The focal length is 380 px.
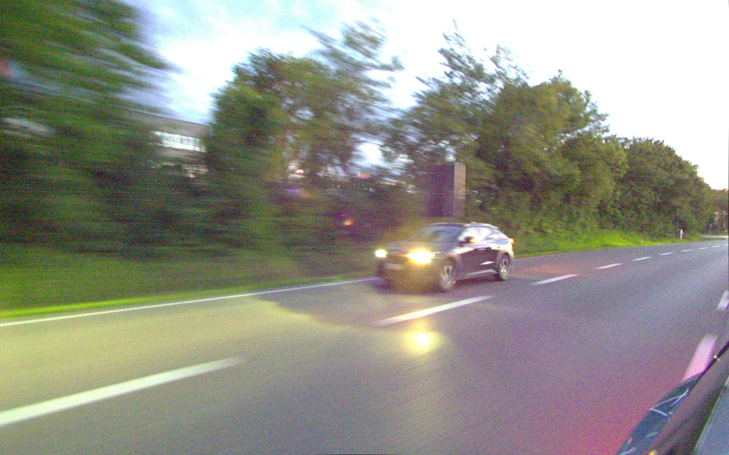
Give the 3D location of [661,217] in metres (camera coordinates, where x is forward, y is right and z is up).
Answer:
(57.12, 45.77, 0.77)

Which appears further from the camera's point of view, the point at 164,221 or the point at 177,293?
the point at 164,221

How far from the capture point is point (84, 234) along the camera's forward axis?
10399mm

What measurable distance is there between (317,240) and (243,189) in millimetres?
3507

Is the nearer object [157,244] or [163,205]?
[157,244]

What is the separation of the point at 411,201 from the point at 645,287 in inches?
487

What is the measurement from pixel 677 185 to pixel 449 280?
191 feet

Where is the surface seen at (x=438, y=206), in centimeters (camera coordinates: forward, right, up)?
(1832, 382, 78)

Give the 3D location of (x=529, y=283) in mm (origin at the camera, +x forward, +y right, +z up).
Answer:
(9861, 4429, -1519)

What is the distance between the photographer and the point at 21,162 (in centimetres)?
988

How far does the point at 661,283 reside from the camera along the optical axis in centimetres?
1005

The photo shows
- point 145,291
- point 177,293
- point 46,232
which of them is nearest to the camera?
point 177,293

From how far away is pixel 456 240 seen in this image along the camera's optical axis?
9.30m

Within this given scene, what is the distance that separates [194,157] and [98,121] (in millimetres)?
2998

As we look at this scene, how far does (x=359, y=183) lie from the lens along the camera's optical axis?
69.5 feet

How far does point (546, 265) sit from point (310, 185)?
34.3 ft

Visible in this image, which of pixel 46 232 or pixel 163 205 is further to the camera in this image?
pixel 163 205

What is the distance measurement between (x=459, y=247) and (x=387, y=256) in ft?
5.85

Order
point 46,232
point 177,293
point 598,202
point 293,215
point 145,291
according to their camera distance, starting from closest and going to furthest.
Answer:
1. point 177,293
2. point 145,291
3. point 46,232
4. point 293,215
5. point 598,202

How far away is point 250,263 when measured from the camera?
11878 millimetres

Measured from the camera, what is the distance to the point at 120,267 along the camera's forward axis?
32.2 ft

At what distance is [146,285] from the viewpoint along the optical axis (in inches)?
367

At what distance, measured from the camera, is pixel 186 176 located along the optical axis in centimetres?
1315
